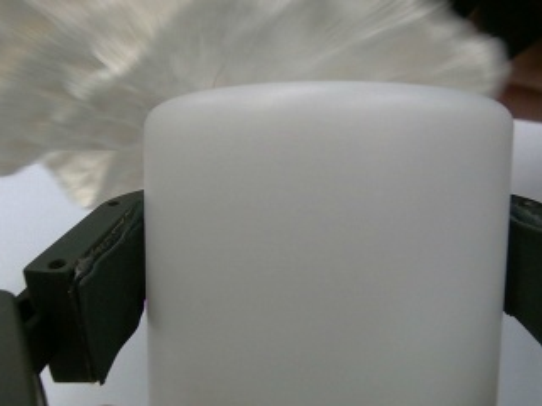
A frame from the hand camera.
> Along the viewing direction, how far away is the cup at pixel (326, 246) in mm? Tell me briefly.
The camera sees the cup at pixel (326, 246) at a depth of 58mm.
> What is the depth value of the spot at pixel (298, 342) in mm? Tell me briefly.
In camera coordinates, the spot at pixel (298, 342) has a depth of 59mm.
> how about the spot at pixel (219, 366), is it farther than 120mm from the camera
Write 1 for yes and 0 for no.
0
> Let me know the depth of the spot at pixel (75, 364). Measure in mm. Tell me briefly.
From the viewpoint of this photo, the spot at pixel (75, 364) is 71mm away.
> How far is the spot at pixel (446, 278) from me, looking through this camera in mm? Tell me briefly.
In camera coordinates, the spot at pixel (446, 278) has a depth of 60mm.
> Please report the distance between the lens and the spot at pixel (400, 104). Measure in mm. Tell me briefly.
Seen from the camera, the spot at pixel (400, 104) lies at a depth of 57mm.
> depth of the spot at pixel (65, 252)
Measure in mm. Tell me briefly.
The distance from the camera to the spot at pixel (65, 252) is 71mm.
